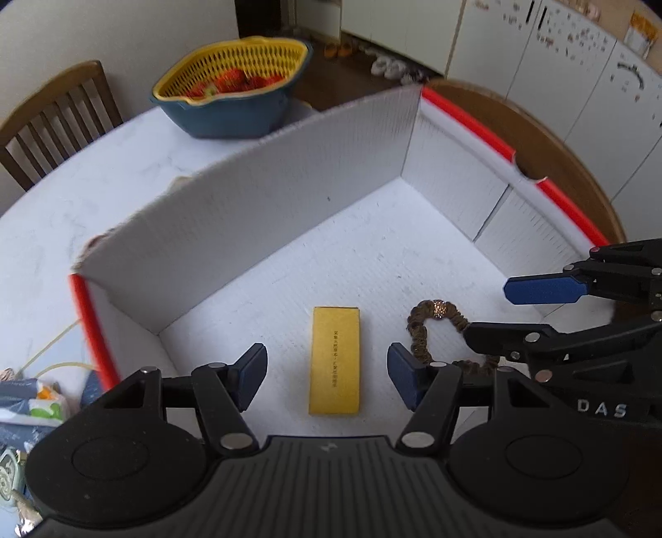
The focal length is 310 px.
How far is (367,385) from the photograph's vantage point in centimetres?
21.1

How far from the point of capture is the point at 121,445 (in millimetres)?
50

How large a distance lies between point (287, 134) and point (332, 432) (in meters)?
0.198

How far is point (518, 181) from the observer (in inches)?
7.32

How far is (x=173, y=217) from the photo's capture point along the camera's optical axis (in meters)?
0.160

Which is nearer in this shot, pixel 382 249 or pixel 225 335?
pixel 225 335

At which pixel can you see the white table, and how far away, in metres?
(83,173), 0.314 metres

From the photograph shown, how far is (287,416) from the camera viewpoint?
0.199 meters

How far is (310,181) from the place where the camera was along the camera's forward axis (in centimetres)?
22.1

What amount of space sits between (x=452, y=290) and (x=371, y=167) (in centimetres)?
12.6

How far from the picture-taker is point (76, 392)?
194 mm

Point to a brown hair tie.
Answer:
(418, 331)

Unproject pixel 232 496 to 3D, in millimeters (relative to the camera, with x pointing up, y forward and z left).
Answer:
(-39, 43, 17)

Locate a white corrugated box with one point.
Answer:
(269, 206)

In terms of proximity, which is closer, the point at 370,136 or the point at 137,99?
the point at 370,136

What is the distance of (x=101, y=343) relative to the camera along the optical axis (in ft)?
0.379

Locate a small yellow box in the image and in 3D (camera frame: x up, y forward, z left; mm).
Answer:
(334, 360), at (-52, 187, -4)

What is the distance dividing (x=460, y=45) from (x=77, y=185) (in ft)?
6.216

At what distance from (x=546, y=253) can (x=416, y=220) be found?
12.4cm

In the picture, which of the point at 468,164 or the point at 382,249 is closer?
the point at 468,164

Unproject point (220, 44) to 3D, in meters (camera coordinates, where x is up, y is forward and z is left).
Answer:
(0.322, 0.324, 0.149)
